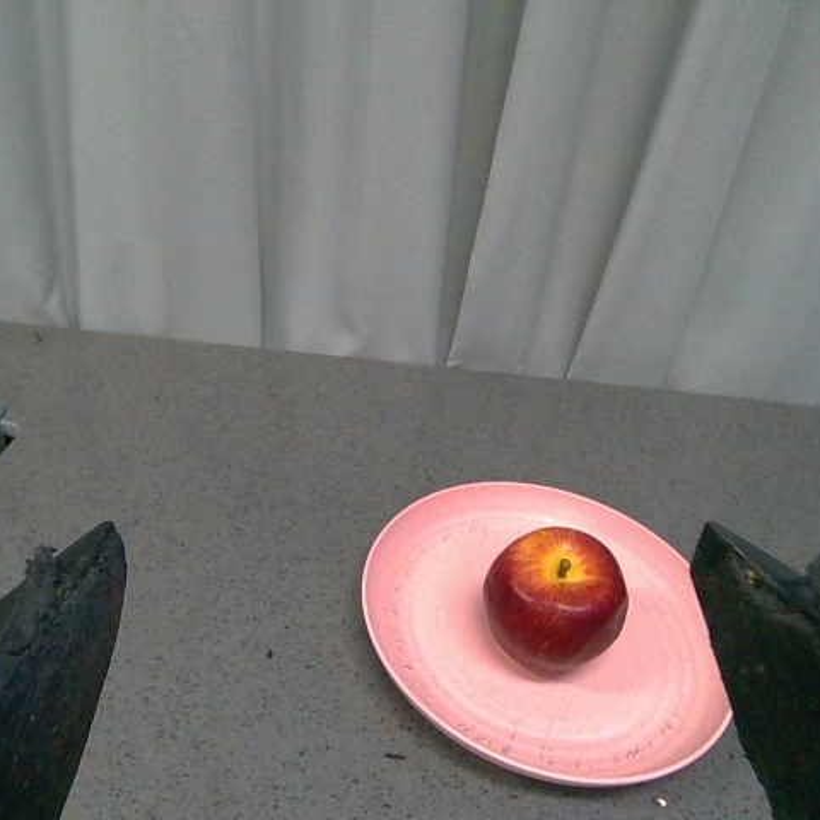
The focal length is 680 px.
Input: If you stood in front of the camera facing into its lens, which hand would be on the side of the plate located at (x=638, y=713): left or right? Format: JSON
Output: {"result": "left"}
Input: Which way should the gripper drift, left or right, to bump into the apple? Format: JSON
Output: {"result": "right"}
